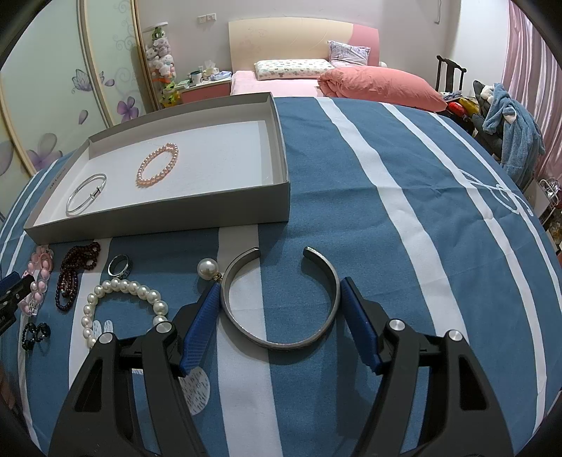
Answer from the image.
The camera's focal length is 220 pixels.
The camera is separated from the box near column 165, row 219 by 5.3in.
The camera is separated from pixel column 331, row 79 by 40.2in.
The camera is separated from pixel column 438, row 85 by 56.4in.
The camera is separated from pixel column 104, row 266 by 5.1in.
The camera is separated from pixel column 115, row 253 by 5.4in.
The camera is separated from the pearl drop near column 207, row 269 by 4.8in.
